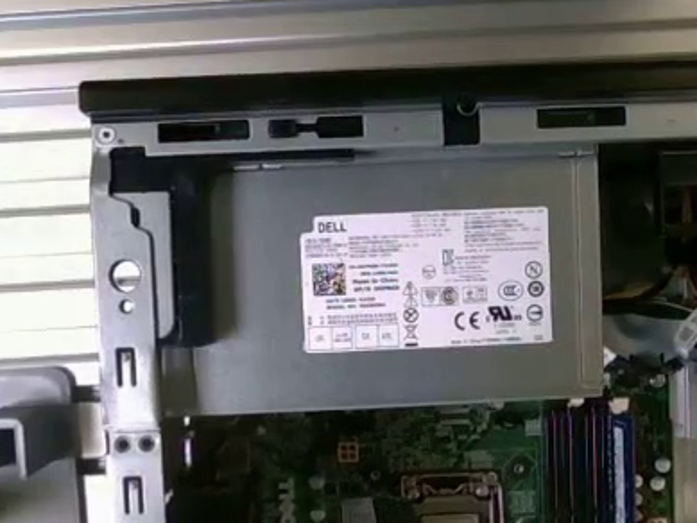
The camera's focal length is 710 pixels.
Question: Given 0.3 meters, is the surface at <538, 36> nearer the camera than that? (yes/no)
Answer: no

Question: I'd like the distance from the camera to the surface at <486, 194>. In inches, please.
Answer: approximately 8.9 inches

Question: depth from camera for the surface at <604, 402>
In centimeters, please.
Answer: approximately 35.3 centimeters

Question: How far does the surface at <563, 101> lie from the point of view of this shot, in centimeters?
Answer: approximately 21.7 centimeters

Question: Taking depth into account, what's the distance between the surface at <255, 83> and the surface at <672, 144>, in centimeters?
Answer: approximately 12.9 centimeters

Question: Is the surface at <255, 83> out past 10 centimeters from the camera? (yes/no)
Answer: yes

